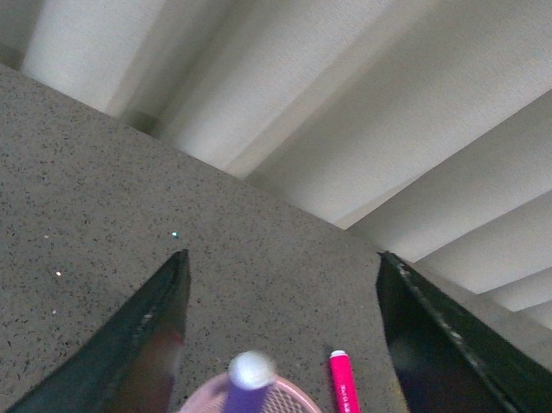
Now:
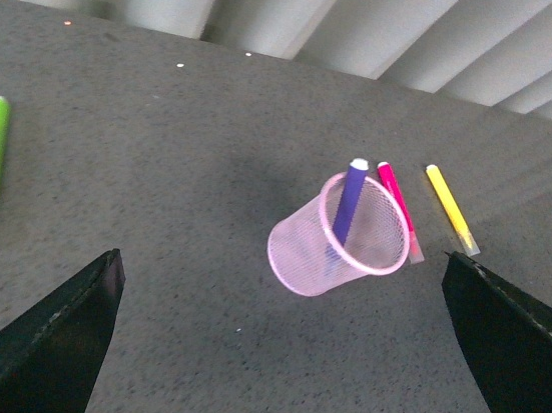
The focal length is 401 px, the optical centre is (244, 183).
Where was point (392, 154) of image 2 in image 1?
[354, 338]
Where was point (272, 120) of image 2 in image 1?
[183, 250]
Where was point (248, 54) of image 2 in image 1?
[180, 155]
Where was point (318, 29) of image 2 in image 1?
[281, 151]
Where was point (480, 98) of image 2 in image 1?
[466, 282]
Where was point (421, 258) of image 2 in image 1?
out of view
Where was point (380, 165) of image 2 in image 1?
[334, 354]
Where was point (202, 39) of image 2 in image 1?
[121, 121]
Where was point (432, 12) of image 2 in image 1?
[426, 158]
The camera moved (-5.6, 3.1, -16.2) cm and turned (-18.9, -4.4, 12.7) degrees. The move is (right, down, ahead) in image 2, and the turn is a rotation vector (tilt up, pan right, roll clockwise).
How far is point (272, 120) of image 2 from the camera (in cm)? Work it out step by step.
Same point in image 1: (183, 250)
Lens distortion: small
Corrected for the turn = (183, 250) rotated by (18.9, 4.4, -12.7) degrees = (216, 126)
Shift in x = 216 − 272 = -56 px
Pixels from centre = 216 − 244 = -28 px
Depth = (focal length × move right − pixels from centre × move ahead) / shift = (401 × (-5.6) − (-28) × (-16.2)) / (-56) = (-2245.6 − 453.6) / (-56) = -2699.2 / (-56) = 48.2 cm
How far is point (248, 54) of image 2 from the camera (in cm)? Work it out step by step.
Same point in image 1: (180, 155)
Lens distortion: small
Corrected for the turn = (180, 155) rotated by (18.9, 4.4, -12.7) degrees = (187, 29)
Shift in x = 187 − 248 = -61 px
Pixels from centre = 187 − 244 = -57 px
Depth = (focal length × move right − pixels from centre × move ahead) / shift = (401 × (-5.6) − (-57) × (-16.2)) / (-61) = (-2245.6 − 923.4) / (-61) = -3169 / (-61) = 52.0 cm
